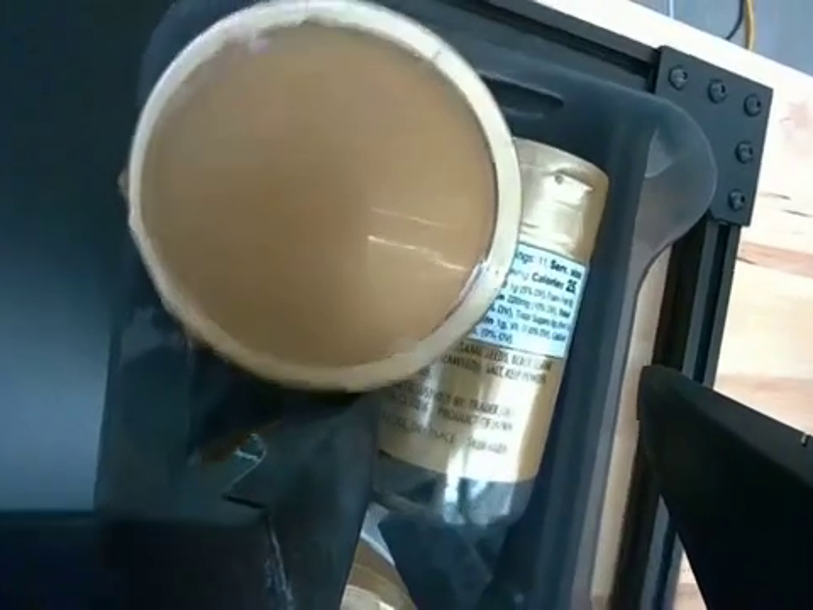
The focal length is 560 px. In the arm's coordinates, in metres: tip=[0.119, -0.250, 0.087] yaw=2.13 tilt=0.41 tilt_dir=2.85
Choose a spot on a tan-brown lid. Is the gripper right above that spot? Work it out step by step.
Tan-brown lid: pixel (324, 214)
Going straight down, the gripper lands at: (409, 326)
Error right in the image ≈ -0.038 m
Error up in the image ≈ 0.034 m
Image right, in the arm's axes = (cos(yaw), sin(yaw)) = (cos(2.13), sin(2.13)) = (-0.531, 0.848)
Image up, in the arm's axes = (-sin(yaw), cos(yaw)) = (-0.848, -0.531)
Move = error right × image right + error up × image up = -0.038 × (-0.531, 0.848) + 0.034 × (-0.848, -0.531) = (-0.009, -0.050) m
Goal = tip + move = (0.119, -0.250) + (-0.009, -0.050) = (0.110, -0.300) m
Length of the move = √((-0.009)² + (-0.050)²) = 0.051 m
Lined up (within 0.02 m)? 0.051 ≥ 0.02, so no
